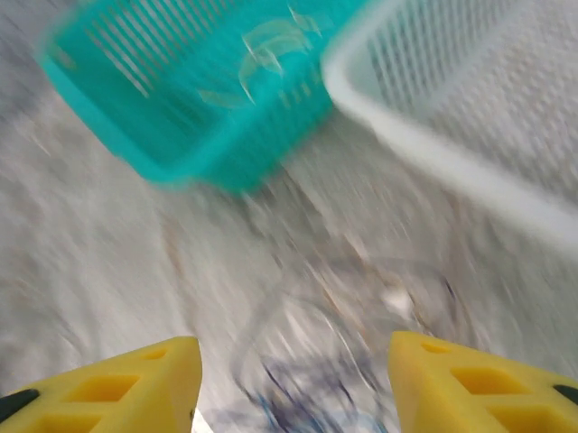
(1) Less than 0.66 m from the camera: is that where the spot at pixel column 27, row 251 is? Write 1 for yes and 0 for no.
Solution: 1
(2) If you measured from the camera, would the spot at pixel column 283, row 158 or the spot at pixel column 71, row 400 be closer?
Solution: Looks like the spot at pixel column 71, row 400.
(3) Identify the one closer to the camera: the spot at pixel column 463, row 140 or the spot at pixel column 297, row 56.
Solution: The spot at pixel column 297, row 56.
